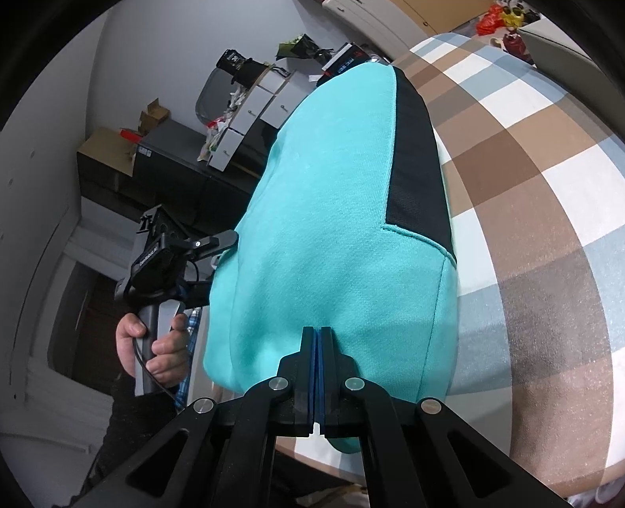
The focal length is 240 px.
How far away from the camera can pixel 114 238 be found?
2.532 metres

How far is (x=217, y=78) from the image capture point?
144.4 cm

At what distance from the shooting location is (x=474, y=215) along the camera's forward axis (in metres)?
0.149

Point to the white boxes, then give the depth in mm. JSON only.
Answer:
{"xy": [249, 115], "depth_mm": 1393}

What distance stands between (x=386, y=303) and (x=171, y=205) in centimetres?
257.1

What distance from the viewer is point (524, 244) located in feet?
0.358

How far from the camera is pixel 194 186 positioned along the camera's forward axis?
6.065 ft

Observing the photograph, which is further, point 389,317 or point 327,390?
point 389,317

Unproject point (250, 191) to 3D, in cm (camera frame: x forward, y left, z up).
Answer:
(196.4, 51.7, 52.9)

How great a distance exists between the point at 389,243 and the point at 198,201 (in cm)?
219.7

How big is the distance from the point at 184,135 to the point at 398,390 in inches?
92.87

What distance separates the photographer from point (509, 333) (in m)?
0.099

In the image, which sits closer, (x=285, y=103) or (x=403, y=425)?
(x=403, y=425)

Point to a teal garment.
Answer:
(332,234)

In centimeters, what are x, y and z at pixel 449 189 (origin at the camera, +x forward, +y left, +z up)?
(17.9, -11.5, 5.7)

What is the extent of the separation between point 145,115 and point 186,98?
41.1 cm

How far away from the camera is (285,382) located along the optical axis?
78 millimetres

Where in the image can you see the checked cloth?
(550, 193)

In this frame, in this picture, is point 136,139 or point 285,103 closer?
point 285,103

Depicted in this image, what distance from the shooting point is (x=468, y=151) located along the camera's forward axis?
0.174 metres
